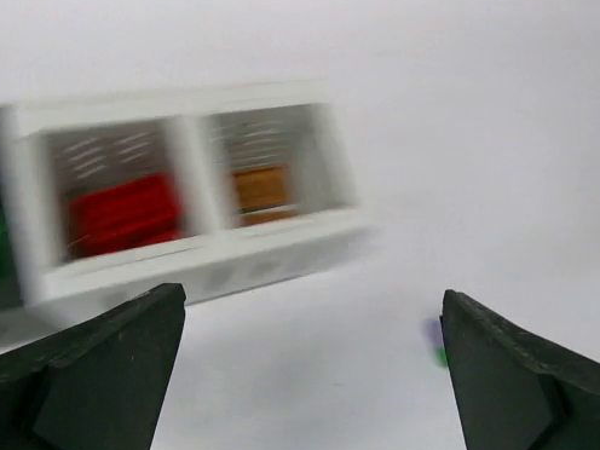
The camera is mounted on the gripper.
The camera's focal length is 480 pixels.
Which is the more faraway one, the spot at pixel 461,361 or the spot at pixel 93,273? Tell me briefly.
The spot at pixel 93,273, I'd say.
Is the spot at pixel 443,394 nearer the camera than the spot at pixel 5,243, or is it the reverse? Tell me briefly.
The spot at pixel 5,243, it seems.
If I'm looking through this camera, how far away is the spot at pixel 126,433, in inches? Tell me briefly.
About 4.4 inches from the camera.
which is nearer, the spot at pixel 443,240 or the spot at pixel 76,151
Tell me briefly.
The spot at pixel 76,151 is the nearer one.
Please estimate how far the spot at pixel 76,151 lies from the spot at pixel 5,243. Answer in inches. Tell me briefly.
Estimated: 2.8 inches.
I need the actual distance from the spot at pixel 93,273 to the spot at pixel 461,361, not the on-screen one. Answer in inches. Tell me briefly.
Just about 7.6 inches.
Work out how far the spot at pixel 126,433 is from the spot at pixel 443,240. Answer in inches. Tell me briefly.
Approximately 15.6 inches.
